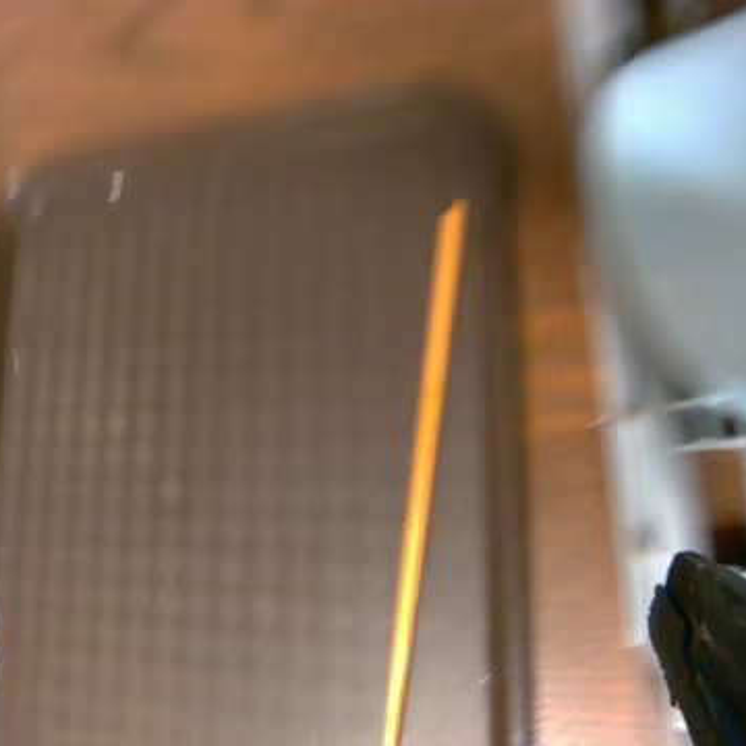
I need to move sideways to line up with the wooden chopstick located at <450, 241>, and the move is 6.1 cm right.
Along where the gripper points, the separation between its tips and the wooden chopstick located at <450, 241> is 23.0 cm.
